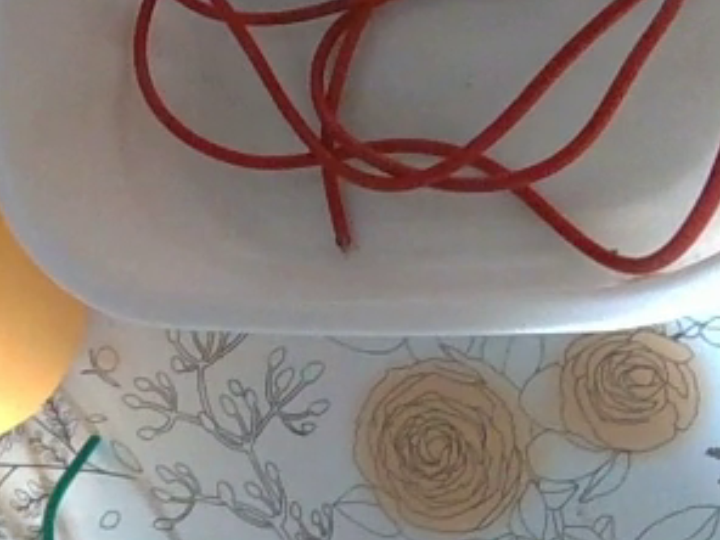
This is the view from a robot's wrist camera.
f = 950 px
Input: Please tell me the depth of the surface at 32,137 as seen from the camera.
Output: 0.188 meters, roughly.
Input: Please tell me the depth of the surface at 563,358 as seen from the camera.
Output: 0.209 meters, roughly.
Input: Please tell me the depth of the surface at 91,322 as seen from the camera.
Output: 0.247 meters, roughly.
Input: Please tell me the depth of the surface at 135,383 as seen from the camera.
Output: 0.241 meters, roughly.
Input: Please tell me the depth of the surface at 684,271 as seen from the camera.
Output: 0.142 meters, roughly.
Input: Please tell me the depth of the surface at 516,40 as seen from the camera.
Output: 0.212 meters, roughly.
